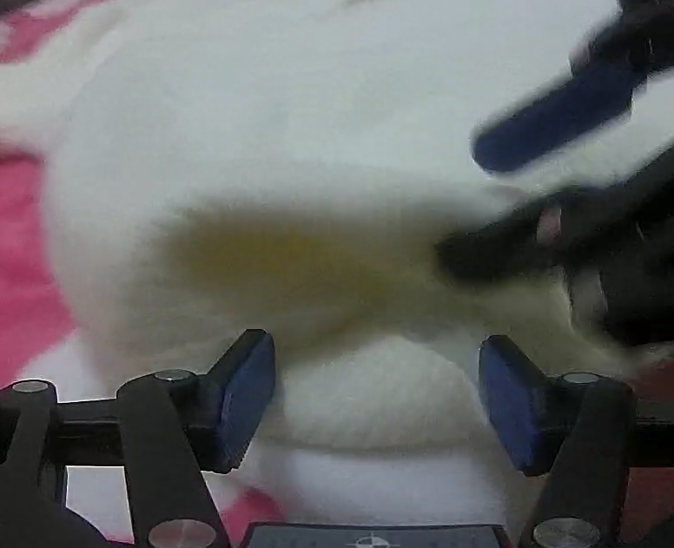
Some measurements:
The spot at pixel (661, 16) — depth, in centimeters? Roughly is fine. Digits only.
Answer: 14
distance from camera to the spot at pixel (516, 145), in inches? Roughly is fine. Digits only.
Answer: 7
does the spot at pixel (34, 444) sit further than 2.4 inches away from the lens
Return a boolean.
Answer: true
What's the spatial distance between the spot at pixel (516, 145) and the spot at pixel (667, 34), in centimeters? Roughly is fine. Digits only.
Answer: 5
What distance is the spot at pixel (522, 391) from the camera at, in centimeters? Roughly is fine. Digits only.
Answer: 11
